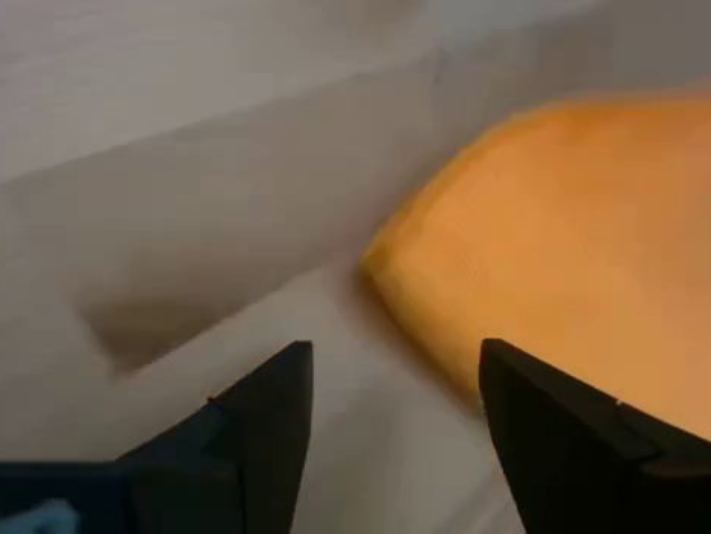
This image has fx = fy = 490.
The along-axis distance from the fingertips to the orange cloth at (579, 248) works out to 6.3 centimeters.
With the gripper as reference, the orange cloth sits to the right.
